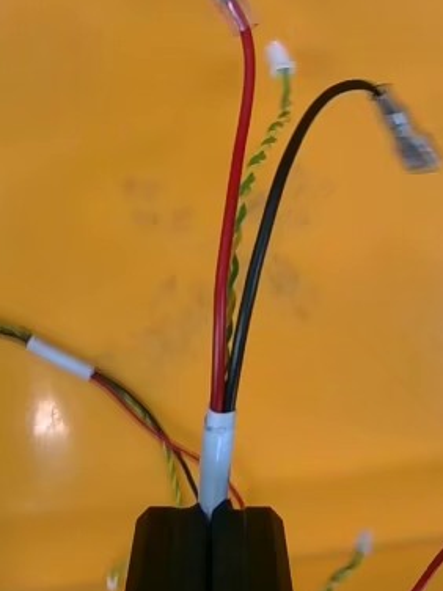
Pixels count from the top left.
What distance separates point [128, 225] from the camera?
19.3 centimetres
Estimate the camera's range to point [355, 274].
20.7 centimetres
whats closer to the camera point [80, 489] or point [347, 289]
Point [347, 289]
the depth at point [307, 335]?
21.7 centimetres
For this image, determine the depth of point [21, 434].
22.9 centimetres
